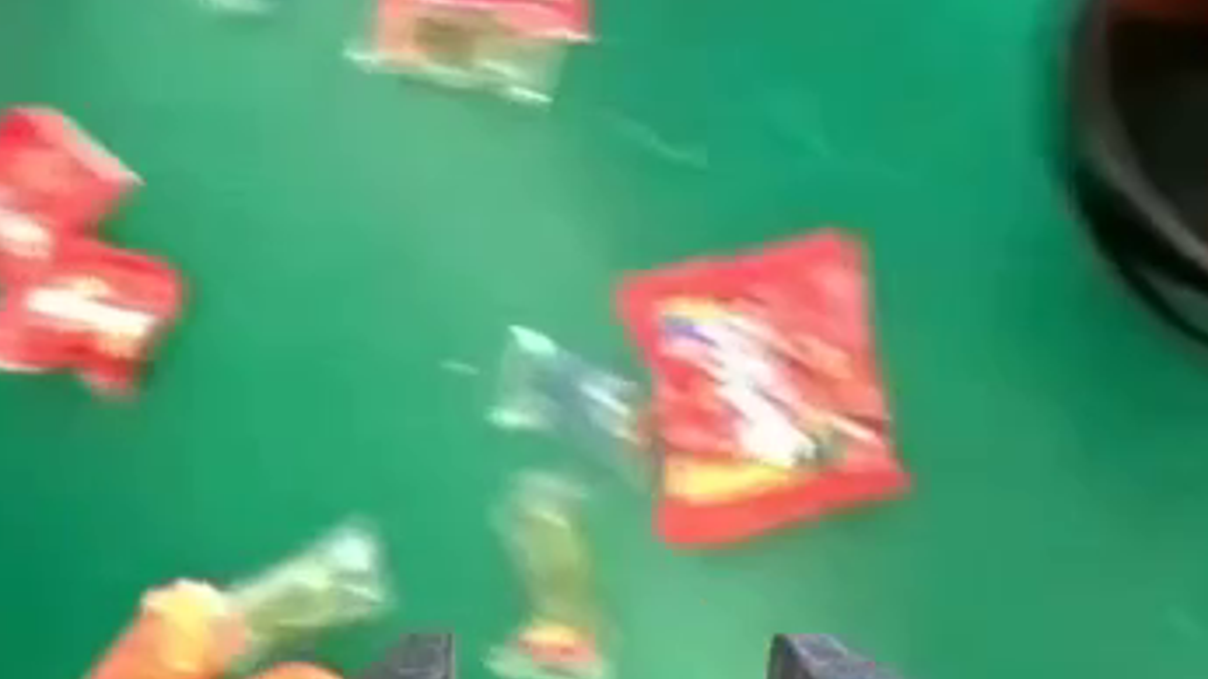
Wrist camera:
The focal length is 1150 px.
* **the red packet at x=775, y=432 observed depth:** 36 cm
* **the red packet at x=775, y=432 width:** 7 cm
